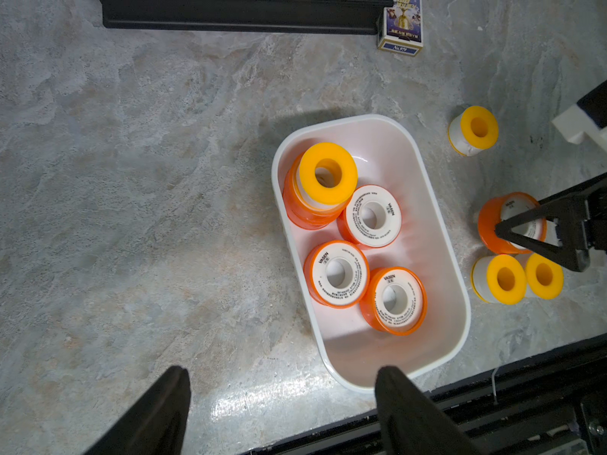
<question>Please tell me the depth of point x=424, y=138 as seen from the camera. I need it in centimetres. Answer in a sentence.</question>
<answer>I'd estimate 37.0 centimetres.</answer>
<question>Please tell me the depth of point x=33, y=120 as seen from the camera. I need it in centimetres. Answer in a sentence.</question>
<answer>I'd estimate 25.5 centimetres.</answer>
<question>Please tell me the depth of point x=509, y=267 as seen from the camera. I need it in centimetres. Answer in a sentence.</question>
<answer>I'd estimate 33.7 centimetres.</answer>
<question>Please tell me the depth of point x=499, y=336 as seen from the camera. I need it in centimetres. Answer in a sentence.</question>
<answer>I'd estimate 34.5 centimetres.</answer>
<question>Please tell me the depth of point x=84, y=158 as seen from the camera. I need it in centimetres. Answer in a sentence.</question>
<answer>I'd estimate 26.1 centimetres.</answer>
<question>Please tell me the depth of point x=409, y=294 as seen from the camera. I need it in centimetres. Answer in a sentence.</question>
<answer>I'd estimate 30.1 centimetres.</answer>
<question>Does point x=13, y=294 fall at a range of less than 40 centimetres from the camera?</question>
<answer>Yes</answer>
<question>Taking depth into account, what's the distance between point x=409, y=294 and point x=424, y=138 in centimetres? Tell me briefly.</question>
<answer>approx 20.5 centimetres</answer>
